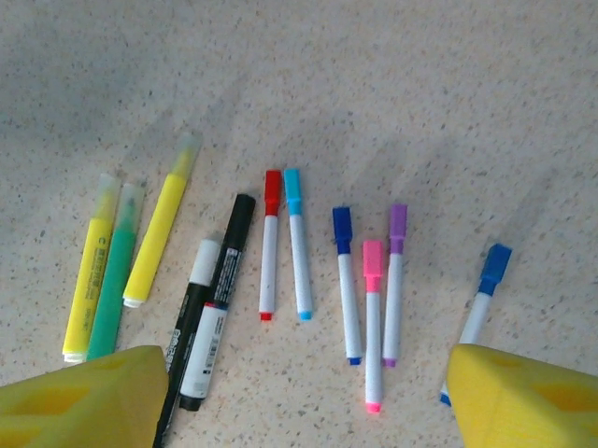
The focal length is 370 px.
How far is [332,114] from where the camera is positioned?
0.290m

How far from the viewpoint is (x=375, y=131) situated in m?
0.283

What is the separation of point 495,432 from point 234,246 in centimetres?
20.1

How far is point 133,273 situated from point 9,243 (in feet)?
0.375

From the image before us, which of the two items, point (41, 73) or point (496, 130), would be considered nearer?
point (496, 130)

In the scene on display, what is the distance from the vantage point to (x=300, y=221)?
0.258 meters

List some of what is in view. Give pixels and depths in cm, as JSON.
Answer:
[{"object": "black cap", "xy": [241, 208], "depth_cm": 25.9}]

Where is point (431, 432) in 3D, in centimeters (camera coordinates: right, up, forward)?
(8.0, -12.5, 22.1)

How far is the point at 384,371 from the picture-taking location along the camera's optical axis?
0.233 metres

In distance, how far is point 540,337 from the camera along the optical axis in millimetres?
232

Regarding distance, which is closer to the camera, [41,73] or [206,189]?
[206,189]

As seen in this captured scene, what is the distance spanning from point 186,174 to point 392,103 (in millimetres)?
170

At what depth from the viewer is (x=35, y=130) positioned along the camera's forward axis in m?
0.307

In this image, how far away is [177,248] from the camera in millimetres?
267

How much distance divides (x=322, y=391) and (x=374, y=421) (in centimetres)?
3.6

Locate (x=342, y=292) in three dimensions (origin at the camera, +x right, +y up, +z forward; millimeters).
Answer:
(28, -43, 243)

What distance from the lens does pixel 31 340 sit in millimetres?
255

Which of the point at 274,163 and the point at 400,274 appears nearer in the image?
the point at 400,274
